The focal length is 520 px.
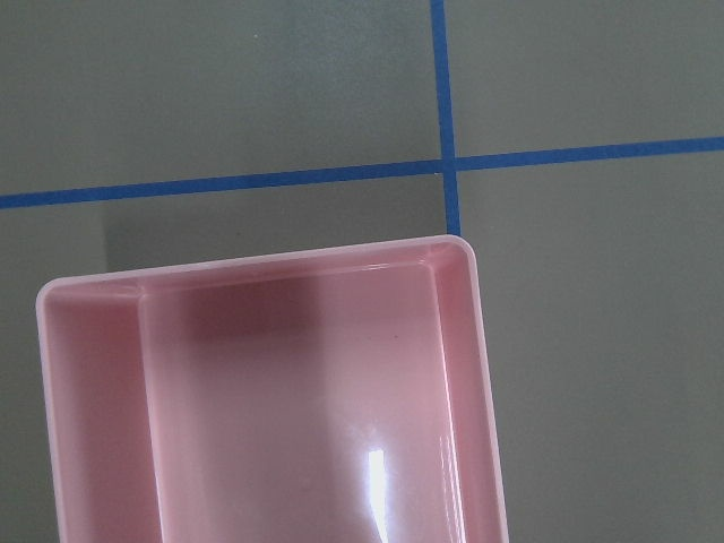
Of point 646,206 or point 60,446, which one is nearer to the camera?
point 60,446

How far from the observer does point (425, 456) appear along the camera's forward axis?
38.4cm

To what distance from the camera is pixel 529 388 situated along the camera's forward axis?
0.386 meters

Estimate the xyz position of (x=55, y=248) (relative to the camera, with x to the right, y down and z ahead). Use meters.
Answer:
(-0.233, -0.016, 0.395)

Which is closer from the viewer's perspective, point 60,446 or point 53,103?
point 60,446

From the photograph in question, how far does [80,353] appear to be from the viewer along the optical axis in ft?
1.047

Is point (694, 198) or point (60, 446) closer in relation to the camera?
point (60, 446)

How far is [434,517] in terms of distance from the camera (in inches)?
15.08

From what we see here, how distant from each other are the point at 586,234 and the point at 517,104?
0.359 feet

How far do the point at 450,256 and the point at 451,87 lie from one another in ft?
0.489

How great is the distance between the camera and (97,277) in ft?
0.969

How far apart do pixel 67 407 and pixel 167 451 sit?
0.105 m

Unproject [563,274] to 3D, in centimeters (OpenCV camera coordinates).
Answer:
(14.8, 0.3, 38.7)

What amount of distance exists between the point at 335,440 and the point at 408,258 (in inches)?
5.70

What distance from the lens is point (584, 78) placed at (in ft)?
1.278

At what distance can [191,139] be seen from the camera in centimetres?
39.5

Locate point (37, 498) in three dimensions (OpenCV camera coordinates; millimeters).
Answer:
(-245, 172, 392)

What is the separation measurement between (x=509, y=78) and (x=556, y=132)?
53mm

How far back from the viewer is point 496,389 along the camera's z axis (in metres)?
0.387

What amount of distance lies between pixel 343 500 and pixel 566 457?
16.7cm

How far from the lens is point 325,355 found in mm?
387
